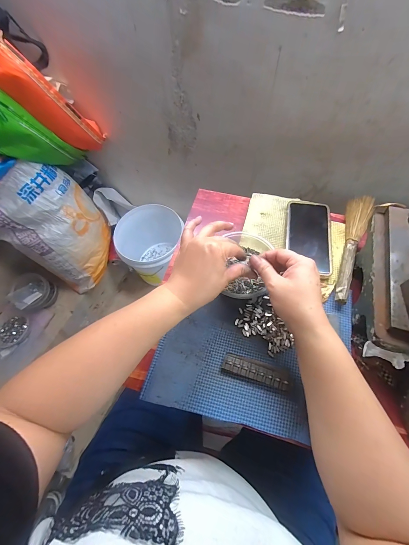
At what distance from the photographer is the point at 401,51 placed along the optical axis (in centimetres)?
37.4

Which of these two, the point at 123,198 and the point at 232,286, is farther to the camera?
the point at 123,198

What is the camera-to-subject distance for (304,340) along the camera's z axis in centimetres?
28.9

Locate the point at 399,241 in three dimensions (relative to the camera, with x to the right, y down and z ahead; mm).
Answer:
(276, -44, 357)

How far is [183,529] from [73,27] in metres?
0.95

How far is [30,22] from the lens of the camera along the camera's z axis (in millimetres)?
635

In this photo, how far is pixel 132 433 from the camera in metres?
0.45

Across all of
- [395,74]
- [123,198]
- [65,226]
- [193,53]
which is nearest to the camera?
[395,74]

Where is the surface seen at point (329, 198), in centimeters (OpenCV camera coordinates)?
(31.8, -18.8, 64.2)

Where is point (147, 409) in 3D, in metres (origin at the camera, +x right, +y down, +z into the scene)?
(-0.105, 0.253, 0.464)

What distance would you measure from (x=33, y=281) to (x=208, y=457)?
2.882 feet

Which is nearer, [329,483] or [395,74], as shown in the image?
[329,483]

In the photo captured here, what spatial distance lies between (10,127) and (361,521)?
2.967 ft

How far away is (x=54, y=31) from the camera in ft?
2.08

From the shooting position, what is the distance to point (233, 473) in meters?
0.39

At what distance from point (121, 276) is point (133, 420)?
73.5 centimetres

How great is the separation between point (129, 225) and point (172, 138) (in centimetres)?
42.8

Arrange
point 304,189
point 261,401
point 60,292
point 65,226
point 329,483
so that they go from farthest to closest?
1. point 60,292
2. point 65,226
3. point 304,189
4. point 261,401
5. point 329,483

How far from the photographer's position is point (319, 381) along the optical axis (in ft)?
0.93

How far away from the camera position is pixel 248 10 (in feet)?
1.37

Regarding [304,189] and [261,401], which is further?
[304,189]

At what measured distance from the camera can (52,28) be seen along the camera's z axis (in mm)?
631

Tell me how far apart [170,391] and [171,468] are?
0.335ft
